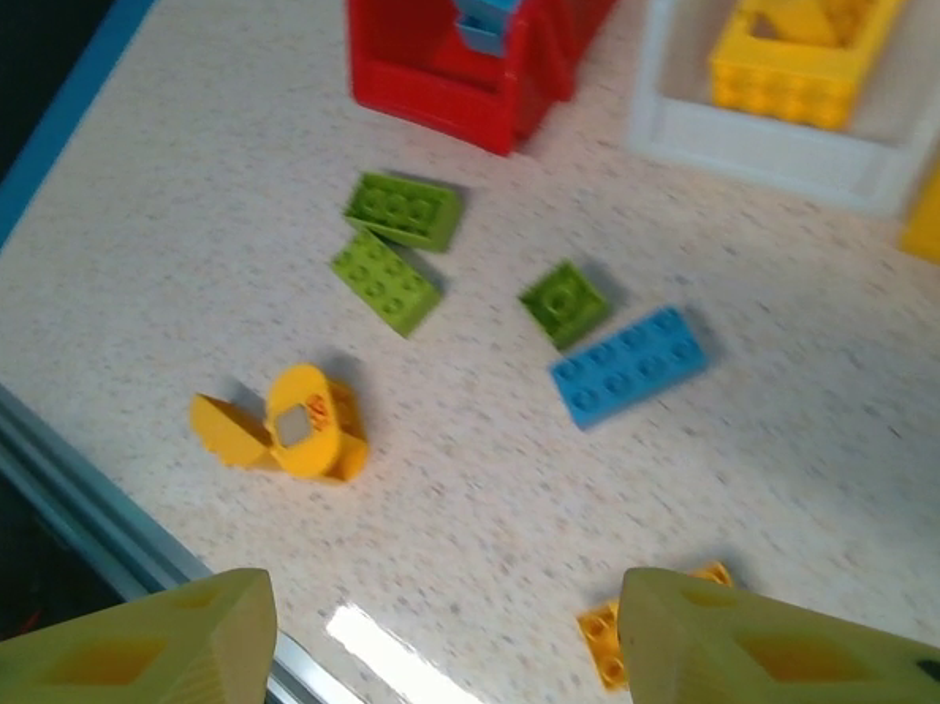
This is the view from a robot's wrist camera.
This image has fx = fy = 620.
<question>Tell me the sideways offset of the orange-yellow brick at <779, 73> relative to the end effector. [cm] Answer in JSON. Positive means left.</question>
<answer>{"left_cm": -15.2}</answer>
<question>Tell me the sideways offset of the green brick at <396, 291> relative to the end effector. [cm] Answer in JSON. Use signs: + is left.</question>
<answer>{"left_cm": 2.4}</answer>
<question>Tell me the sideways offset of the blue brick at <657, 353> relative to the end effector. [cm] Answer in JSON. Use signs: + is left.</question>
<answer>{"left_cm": -9.7}</answer>
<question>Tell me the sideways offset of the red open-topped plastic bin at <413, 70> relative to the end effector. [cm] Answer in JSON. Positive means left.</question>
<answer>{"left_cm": 1.5}</answer>
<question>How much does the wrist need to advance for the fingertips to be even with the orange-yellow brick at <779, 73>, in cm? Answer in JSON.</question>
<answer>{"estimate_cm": 23.9}</answer>
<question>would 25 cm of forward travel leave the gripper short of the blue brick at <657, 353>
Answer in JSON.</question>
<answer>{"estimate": false}</answer>
